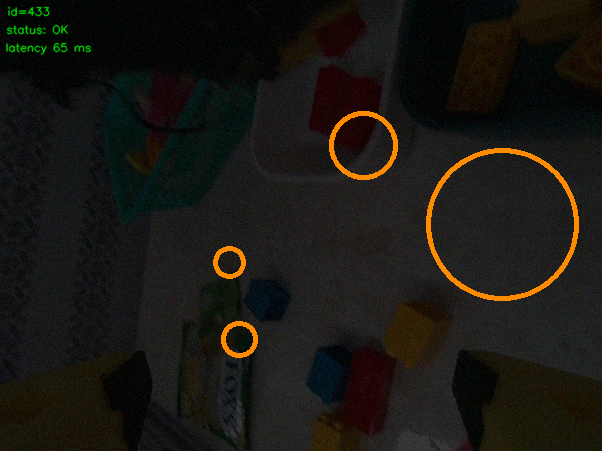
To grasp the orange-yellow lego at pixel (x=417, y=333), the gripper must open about 4.1 cm.
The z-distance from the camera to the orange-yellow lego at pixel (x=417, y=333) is 26.9 cm.
